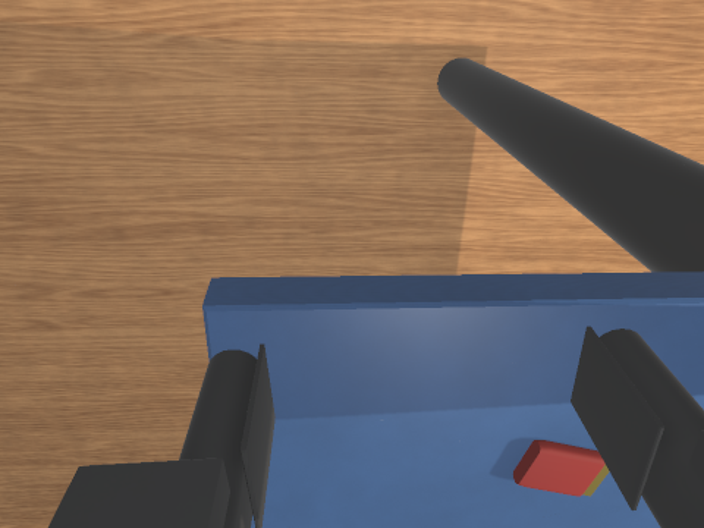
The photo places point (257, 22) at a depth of 984 mm.
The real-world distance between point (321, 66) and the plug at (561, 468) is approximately 906 mm.
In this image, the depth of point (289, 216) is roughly 1169 mm.
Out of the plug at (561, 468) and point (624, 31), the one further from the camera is point (624, 31).
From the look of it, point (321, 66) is 1028 mm from the camera.
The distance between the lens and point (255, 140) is 1085 mm.
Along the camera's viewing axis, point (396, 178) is 1146 mm out.
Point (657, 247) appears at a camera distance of 393 mm.
